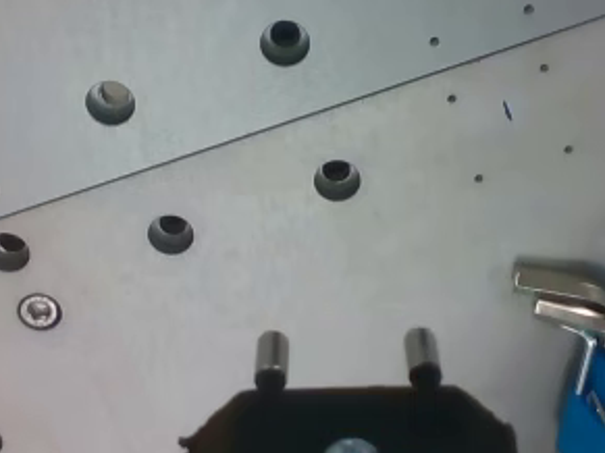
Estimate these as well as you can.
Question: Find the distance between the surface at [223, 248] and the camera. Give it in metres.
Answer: 0.504 m

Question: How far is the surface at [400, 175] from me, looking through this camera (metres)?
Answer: 0.489 m

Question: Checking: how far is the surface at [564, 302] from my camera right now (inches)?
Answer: 19.9 in

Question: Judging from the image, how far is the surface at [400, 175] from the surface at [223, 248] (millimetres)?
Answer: 77 mm

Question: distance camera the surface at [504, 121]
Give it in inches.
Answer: 18.9 in

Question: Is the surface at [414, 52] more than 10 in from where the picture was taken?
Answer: yes

